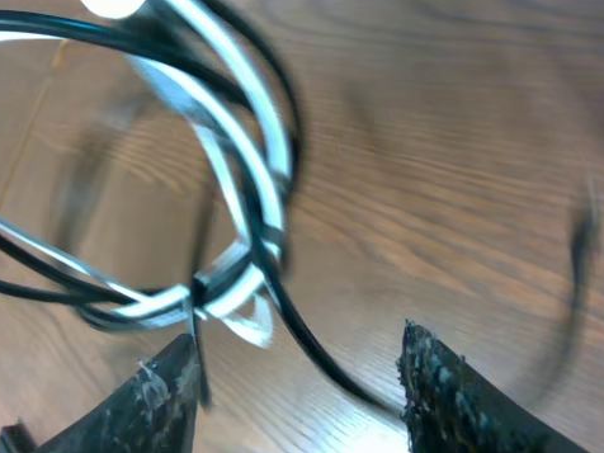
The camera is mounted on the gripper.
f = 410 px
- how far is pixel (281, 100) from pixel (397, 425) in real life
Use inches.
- 13.0 inches or so.
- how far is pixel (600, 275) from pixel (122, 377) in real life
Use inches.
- 18.6 inches or so.
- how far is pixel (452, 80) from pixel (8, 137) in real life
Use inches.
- 32.0 inches or so.
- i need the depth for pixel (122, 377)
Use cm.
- I'd say 47.4 centimetres.
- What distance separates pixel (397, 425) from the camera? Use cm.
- 30.3 centimetres, roughly.
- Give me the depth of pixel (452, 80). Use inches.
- Somewhere near 13.6 inches.
